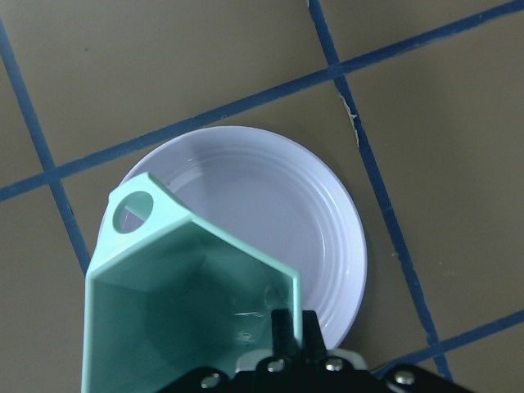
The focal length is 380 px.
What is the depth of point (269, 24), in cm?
30.0
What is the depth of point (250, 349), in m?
0.226
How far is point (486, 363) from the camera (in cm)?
31.3
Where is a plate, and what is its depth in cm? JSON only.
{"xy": [250, 180], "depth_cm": 30.0}
